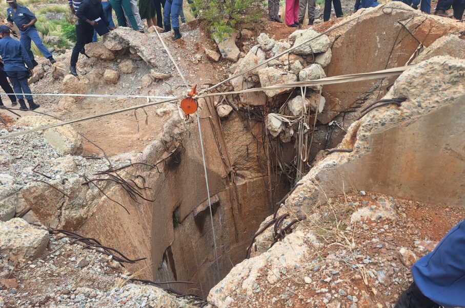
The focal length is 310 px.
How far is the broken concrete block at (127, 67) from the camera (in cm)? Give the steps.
Opposite edges: (118, 66), (135, 66)
Physical size ≈ 32.1 cm
Size in the image = 135 - 118 = 17 px
Distance = focal length × physical size / size in the image = 310 × 32.1 / 17 = 585.4 cm
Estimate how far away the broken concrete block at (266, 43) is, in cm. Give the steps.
Opposite edges: (257, 36), (273, 47)
Physical size ≈ 29.5 cm
Size in the image = √((273 - 257)² + (47 - 36)²) = 19 px
Distance = focal length × physical size / size in the image = 310 × 29.5 / 19 = 481.3 cm
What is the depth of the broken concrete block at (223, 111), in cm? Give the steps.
Opposite edges: (216, 109), (232, 109)
Physical size ≈ 27.9 cm
Size in the image = 232 - 216 = 16 px
Distance = focal length × physical size / size in the image = 310 × 27.9 / 16 = 540.6 cm
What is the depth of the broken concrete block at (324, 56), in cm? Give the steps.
Opposite edges: (314, 62), (331, 53)
Physical size ≈ 29.1 cm
Size in the image = √((331 - 314)² + (62 - 53)²) = 19 px
Distance = focal length × physical size / size in the image = 310 × 29.1 / 19 = 474.8 cm
